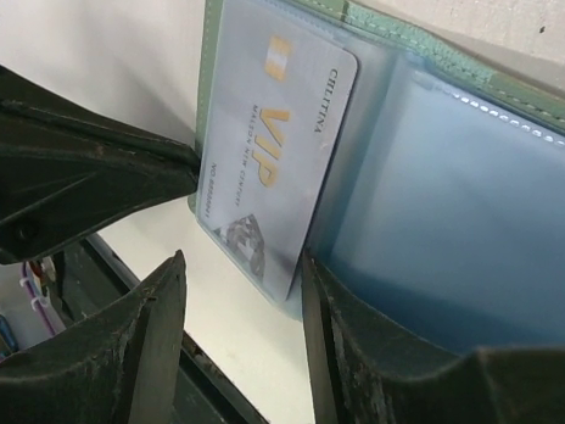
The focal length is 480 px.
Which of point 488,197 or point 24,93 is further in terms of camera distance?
point 24,93

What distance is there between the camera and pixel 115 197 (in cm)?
18.4

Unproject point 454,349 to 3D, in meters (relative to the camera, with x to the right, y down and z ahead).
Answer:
(0.042, 0.033, 0.117)

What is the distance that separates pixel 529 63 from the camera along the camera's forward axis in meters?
0.096

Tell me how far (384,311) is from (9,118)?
13.5 centimetres

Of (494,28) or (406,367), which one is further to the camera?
(494,28)

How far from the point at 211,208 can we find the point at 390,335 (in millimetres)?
108

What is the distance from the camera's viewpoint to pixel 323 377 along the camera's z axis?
0.107 meters

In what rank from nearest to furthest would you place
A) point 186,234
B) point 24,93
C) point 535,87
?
point 535,87 → point 24,93 → point 186,234

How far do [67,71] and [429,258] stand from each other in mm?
250

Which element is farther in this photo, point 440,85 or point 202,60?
point 202,60

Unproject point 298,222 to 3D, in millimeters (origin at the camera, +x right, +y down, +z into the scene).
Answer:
(5, 3, 144)

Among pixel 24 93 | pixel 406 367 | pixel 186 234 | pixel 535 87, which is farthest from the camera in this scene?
pixel 186 234

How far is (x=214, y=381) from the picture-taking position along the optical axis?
263 millimetres

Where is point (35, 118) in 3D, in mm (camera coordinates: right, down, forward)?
(-87, -33, 163)

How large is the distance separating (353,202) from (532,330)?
5.1cm

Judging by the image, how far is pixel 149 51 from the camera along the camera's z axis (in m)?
0.203

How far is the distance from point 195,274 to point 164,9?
11.8cm

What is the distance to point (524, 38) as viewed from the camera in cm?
9.5

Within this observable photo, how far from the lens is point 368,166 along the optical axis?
121 millimetres

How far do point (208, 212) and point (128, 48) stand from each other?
0.092 m

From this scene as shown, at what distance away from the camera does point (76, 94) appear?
0.912 feet

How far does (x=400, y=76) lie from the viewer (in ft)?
0.348
